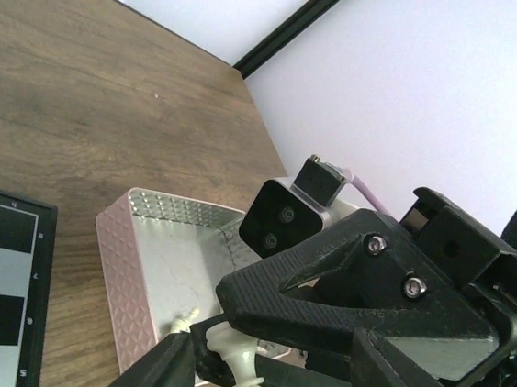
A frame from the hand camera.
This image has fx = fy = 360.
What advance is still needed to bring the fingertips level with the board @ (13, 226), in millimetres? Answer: Approx. 153 millimetres.
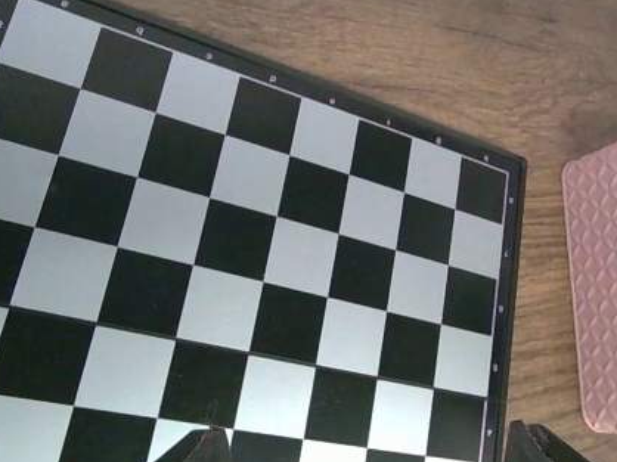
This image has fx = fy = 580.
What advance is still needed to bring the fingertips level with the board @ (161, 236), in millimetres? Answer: Approx. 155 millimetres.
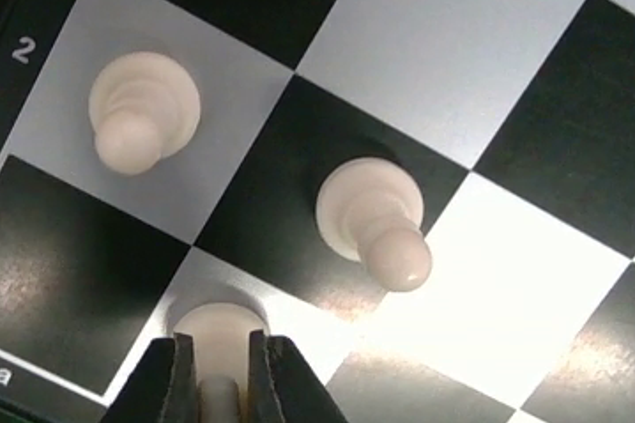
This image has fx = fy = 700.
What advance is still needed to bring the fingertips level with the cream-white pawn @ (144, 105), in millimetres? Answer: Approx. 8 millimetres.
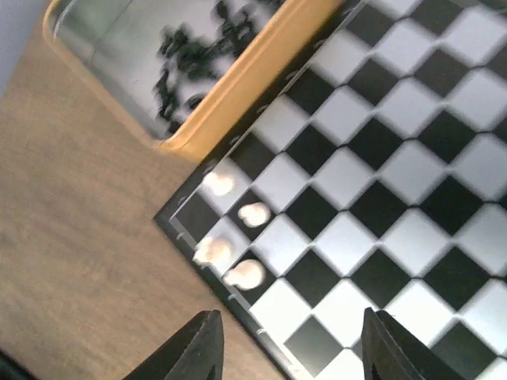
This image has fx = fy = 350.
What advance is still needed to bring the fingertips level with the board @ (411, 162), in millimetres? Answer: Approx. 150 millimetres.
